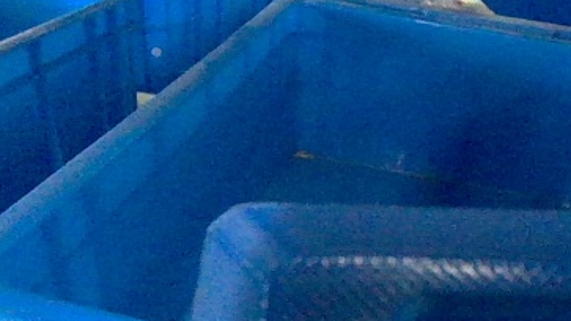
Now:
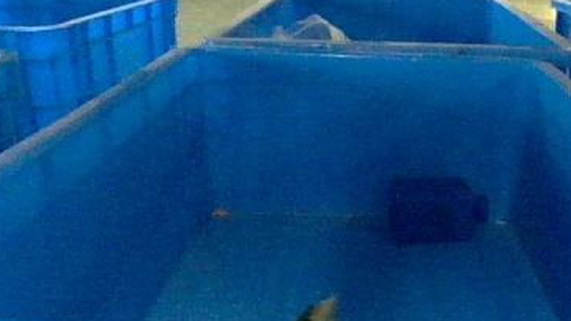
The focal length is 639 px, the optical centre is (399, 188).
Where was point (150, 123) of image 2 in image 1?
[249, 79]
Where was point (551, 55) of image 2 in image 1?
out of view
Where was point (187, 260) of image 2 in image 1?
[268, 200]
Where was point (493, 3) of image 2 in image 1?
out of view
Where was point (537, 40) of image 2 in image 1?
out of view
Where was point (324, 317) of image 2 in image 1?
on the gripper
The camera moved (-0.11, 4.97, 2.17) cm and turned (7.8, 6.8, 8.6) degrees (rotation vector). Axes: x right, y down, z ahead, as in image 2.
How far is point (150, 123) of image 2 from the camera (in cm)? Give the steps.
In image 1: (249, 79)
Lens distortion: small
Without the rotation = (249, 79) rotated by (-7.8, -6.8, -8.6) degrees = (160, 194)
Disparity in y = 194 - 123 = 71 px
Pixels from centre = 194 - 188 = 6 px
Depth = (focal length · move down - pixels from centre · move ahead) / disparity = (639 · 4.97 - 6 · 2.17) / 71 = (3175.83 - 13.02) / 71 = 3162.81 / 71 = 44.5 cm
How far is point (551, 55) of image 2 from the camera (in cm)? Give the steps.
In image 1: out of view, so can't triangulate
Estimated depth ≈ 57.5 cm
